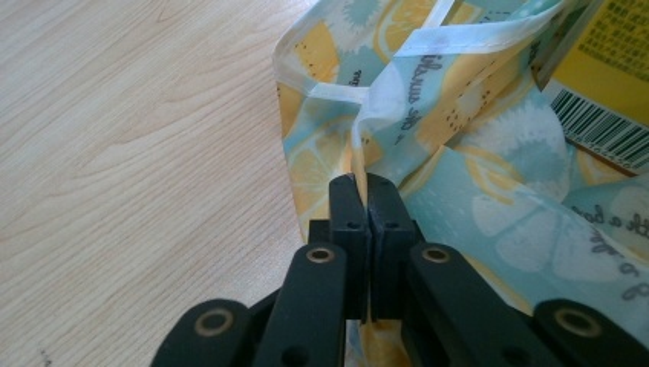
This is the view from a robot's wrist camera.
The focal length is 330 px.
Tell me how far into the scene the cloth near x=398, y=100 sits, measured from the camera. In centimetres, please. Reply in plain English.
That's 9.6 cm.
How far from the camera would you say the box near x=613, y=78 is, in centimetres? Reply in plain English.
About 8.9 cm.
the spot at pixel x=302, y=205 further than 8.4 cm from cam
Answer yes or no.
Yes
